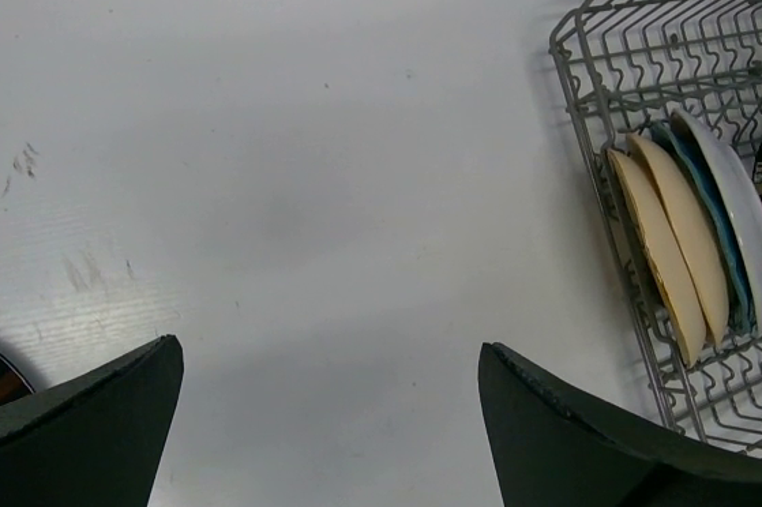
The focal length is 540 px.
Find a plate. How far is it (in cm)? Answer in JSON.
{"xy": [665, 258], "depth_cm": 37.7}
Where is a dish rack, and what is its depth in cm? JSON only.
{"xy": [649, 47], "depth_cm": 58.1}
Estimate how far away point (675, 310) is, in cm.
37.7
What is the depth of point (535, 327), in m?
0.503
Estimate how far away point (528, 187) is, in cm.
51.8
